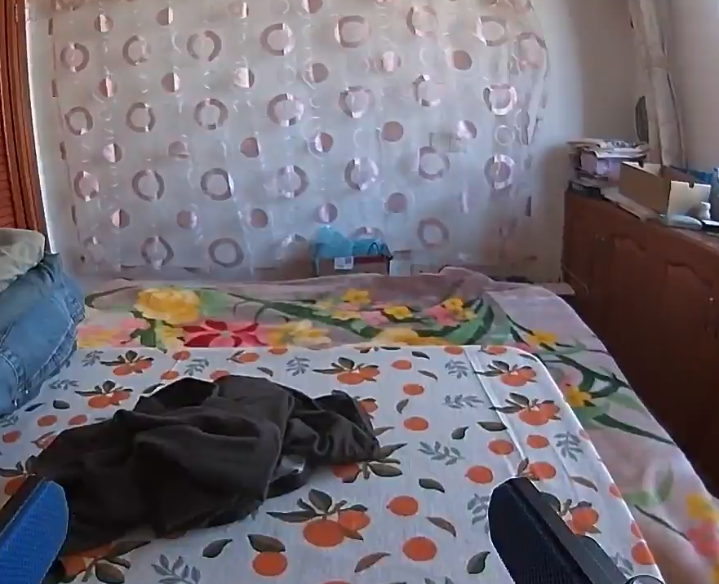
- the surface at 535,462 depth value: 43 centimeters
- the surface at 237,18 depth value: 186 centimeters
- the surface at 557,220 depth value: 221 centimeters
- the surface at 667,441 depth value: 84 centimeters
